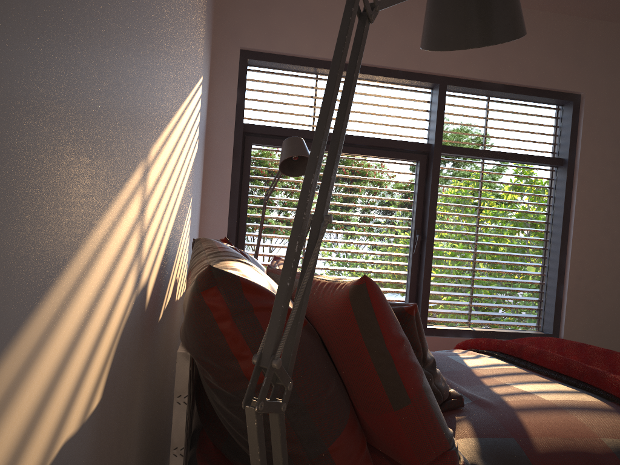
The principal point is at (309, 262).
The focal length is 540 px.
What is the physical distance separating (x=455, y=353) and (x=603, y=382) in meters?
0.87

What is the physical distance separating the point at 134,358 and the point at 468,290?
3.51 metres

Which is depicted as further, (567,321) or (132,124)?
(567,321)

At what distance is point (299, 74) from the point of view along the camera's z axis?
3.93 metres

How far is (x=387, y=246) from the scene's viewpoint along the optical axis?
4.10m

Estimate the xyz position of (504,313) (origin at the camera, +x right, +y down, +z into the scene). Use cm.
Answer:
(155, 41, 428)

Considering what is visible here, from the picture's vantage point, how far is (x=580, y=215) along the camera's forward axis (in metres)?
4.16

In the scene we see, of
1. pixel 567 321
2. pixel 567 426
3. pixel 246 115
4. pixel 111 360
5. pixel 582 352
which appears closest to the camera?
pixel 111 360

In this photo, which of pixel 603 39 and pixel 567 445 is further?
pixel 603 39

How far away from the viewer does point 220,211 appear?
371 cm

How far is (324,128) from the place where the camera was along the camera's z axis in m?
0.49

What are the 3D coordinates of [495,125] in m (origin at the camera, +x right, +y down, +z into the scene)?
(1.45, -1.07, 4.19)

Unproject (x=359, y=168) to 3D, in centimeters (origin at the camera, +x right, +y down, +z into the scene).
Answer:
(37, -71, 403)

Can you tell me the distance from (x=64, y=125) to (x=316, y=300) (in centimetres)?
90

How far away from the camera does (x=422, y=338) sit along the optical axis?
160cm

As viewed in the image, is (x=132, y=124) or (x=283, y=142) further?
(x=283, y=142)

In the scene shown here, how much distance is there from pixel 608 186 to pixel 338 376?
12.1 feet

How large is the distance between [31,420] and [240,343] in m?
0.63

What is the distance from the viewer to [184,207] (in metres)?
2.21

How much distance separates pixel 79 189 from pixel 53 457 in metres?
0.29

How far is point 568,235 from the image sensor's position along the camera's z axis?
13.8ft

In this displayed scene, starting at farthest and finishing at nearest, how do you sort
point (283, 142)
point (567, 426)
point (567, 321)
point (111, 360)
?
1. point (567, 321)
2. point (283, 142)
3. point (567, 426)
4. point (111, 360)

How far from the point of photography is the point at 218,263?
4.34 feet
